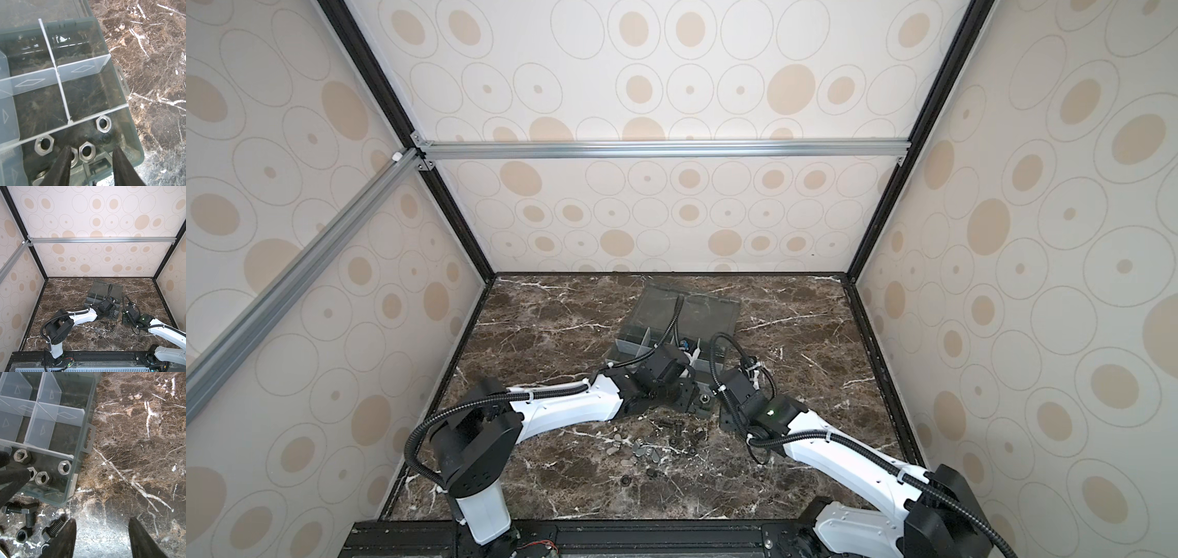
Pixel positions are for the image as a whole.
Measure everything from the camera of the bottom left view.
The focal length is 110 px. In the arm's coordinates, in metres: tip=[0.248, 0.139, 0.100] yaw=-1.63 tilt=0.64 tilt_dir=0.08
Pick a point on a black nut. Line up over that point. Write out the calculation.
Black nut: pixel (22, 535)
Going straight down, the gripper lands at: (107, 503)
Offset right in the image ≈ -0.149 m
Offset up in the image ≈ -0.052 m
Image right, in the arm's axes = (cos(yaw), sin(yaw)) = (cos(-1.63), sin(-1.63)) = (-0.059, -0.998)
Image up, in the arm's axes = (-sin(yaw), cos(yaw)) = (0.998, -0.059)
Move = offset right × image right + offset up × image up = -0.149 × (-0.059, -0.998) + (-0.052) × (0.998, -0.059) = (-0.043, 0.152) m
Goal = tip + move = (0.248, 0.139) + (-0.043, 0.152) = (0.205, 0.291) m
Distance to move = √((-0.043)² + 0.152²) = 0.158 m
Lined up before moving (within 0.02 m)? 0.158 ≥ 0.02, so no
